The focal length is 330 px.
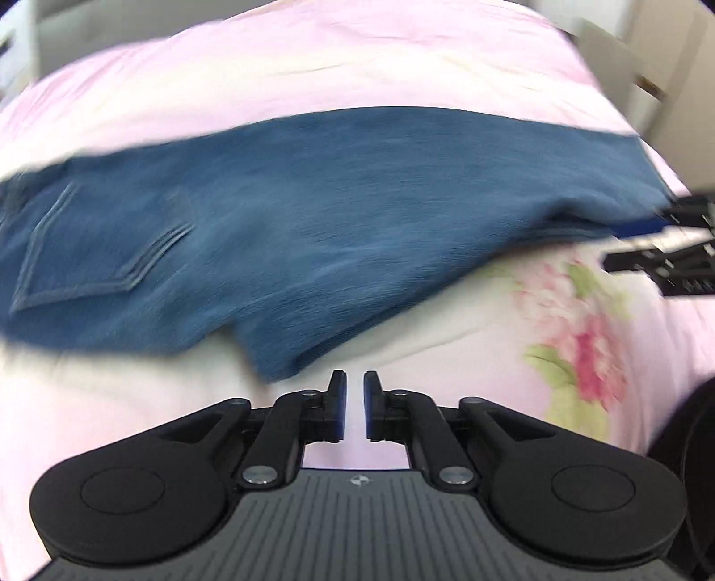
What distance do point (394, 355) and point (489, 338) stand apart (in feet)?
0.224

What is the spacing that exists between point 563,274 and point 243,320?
10.09 inches

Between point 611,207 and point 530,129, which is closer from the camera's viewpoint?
point 611,207

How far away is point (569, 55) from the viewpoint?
614 mm

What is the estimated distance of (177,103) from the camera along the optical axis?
345 mm

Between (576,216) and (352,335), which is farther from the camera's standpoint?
(576,216)

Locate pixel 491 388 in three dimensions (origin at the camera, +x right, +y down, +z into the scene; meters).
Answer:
(0.085, 0.056, 0.191)

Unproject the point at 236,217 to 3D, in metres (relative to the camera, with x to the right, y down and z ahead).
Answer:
(-0.089, -0.060, 0.226)

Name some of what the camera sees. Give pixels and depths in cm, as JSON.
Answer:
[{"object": "bed", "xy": [313, 76], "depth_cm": 39.6}, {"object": "pants", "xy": [313, 215], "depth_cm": 23.6}]

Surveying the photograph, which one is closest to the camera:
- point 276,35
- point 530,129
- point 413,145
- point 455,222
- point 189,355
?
point 189,355

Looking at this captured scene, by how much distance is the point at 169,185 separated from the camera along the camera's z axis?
24.6 centimetres

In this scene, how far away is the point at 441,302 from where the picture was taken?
0.221 m

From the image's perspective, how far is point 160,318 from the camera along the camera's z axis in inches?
6.72

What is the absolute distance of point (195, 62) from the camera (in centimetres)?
42.5

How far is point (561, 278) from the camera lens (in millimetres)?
245

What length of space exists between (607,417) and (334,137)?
346 mm

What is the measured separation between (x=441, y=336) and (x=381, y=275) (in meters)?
0.057

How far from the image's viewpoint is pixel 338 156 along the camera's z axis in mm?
281
